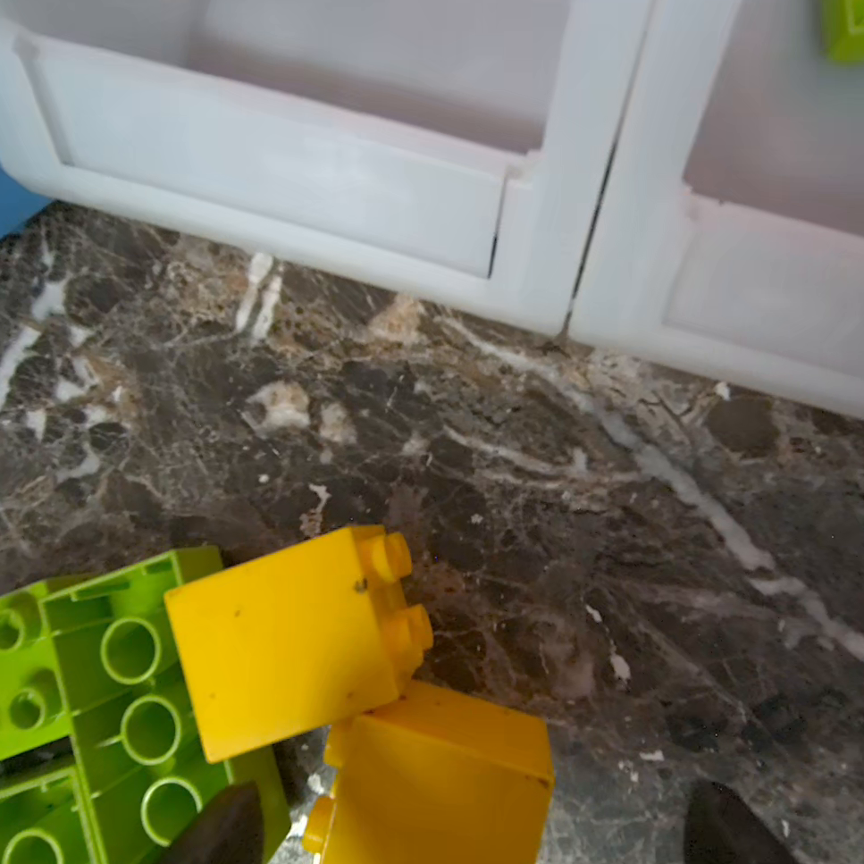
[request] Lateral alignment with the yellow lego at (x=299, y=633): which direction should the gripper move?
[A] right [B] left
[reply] [B]
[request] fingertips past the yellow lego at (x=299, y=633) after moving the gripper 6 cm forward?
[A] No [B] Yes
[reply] [B]
